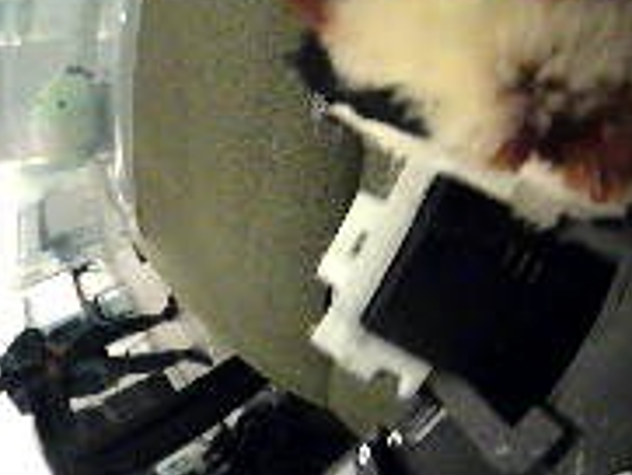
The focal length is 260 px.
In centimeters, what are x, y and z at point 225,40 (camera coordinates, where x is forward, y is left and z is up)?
(11.8, 5.3, 10.9)

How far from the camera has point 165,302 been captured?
2313 mm

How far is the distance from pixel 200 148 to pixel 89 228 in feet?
0.699

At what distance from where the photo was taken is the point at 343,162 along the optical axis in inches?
4.38

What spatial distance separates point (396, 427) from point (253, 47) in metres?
0.243

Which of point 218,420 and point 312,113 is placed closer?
point 312,113

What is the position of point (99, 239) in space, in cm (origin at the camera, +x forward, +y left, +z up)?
(27.0, 26.5, -1.3)

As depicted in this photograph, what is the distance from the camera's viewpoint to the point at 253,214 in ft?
0.512

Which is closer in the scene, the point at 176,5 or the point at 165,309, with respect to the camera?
the point at 176,5

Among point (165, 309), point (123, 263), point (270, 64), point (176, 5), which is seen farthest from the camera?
point (123, 263)

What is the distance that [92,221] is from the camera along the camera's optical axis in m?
0.250

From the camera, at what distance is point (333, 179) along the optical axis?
4.60 inches

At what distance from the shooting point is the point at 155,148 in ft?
0.687

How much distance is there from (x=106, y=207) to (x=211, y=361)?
215.3 centimetres

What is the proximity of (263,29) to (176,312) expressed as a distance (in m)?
2.523

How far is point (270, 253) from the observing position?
0.523 ft

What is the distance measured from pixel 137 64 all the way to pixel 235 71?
0.558 ft

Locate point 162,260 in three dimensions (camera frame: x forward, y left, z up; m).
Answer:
(0.304, 0.190, -0.033)

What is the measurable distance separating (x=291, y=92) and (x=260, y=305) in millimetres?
143

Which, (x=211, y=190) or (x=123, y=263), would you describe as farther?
(x=123, y=263)

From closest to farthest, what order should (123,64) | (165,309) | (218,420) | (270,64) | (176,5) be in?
(270,64)
(176,5)
(123,64)
(218,420)
(165,309)

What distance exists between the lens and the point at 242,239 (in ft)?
0.562

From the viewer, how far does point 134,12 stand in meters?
0.154
